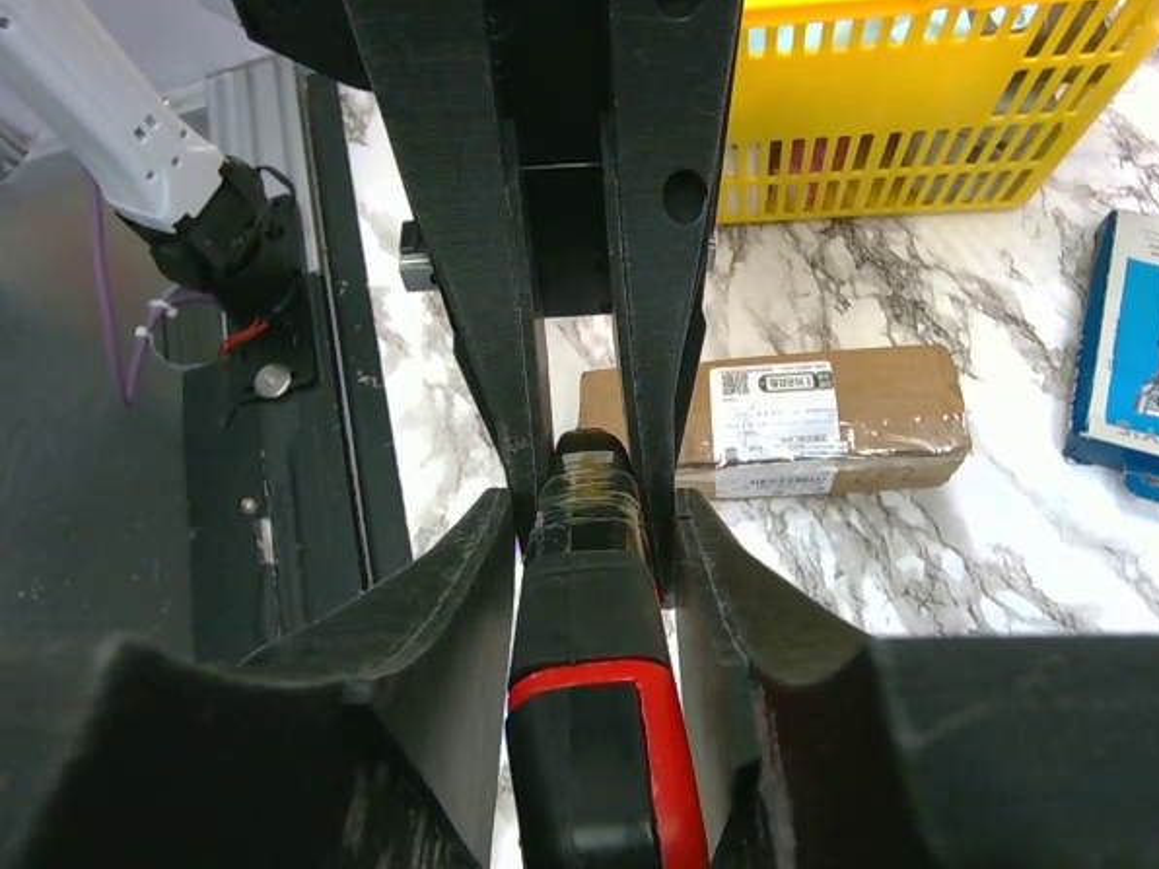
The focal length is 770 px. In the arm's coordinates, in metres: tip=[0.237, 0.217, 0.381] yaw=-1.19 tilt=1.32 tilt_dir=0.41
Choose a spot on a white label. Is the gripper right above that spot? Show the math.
White label: at (774, 411)
Going straight down, the gripper lands at: (596, 507)
Error right in the picture ~ 0.067 m
Error up in the picture ~ 0.151 m
Picture right, in the arm's axes = (cos(yaw), sin(yaw)) = (cos(-1.19), sin(-1.19)) = (0.372, -0.928)
Picture up, in the arm's axes = (-sin(yaw), cos(yaw)) = (0.928, 0.372)
Move = error right * picture right + error up * picture up = 0.067 * (0.372, -0.928) + 0.151 * (0.928, 0.372) = (0.165, -0.006) m
Goal = tip + move = (0.237, 0.217) + (0.165, -0.006) = (0.402, 0.211) m
Distance to move = sqrt(0.165**2 + (-0.006)**2) = 0.165 m
Lined up (within 0.02 m)? 0.165 >= 0.02, so no
